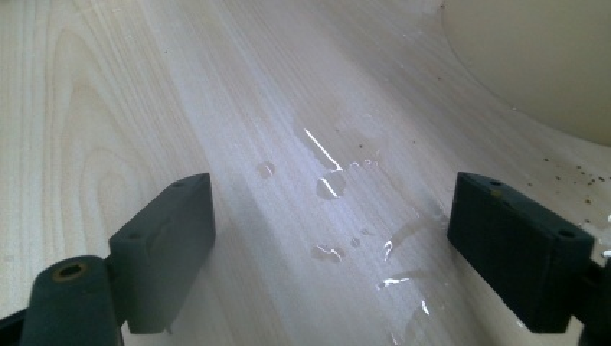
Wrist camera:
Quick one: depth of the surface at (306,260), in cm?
10.0

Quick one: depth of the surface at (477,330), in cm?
8.9

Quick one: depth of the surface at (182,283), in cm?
7.1

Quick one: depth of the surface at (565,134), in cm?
12.2

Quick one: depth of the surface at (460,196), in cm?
8.5

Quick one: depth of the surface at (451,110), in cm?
12.9

